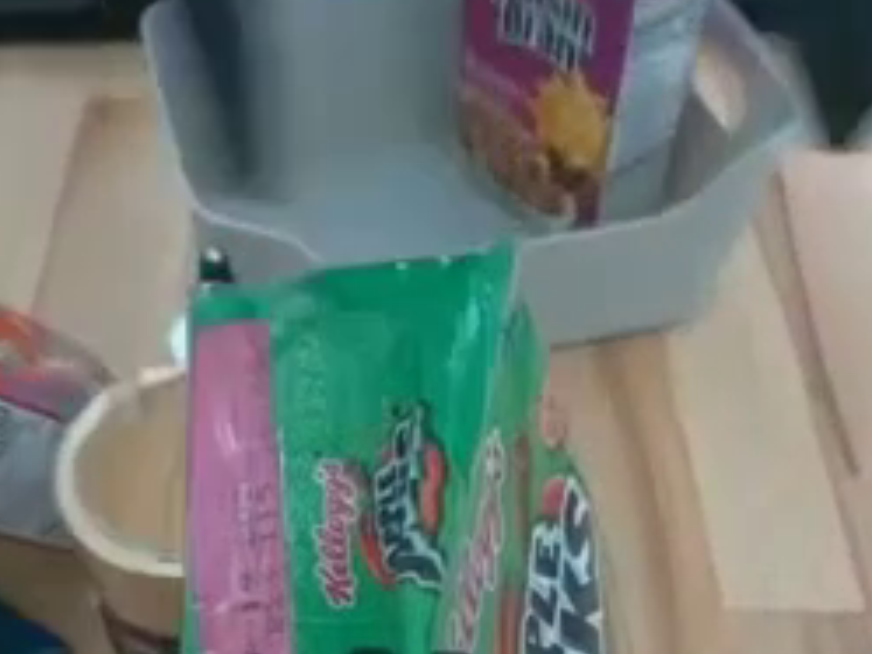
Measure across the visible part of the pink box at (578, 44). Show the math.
Actual size ≈ 8.2 cm
Opposite edges: (464, 38), (695, 52)
Size in the image = sqrt((695 - 464)^2 + (52 - 38)^2) = 231 px
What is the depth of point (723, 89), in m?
0.407
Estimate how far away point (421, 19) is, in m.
0.427
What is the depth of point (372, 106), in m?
0.447
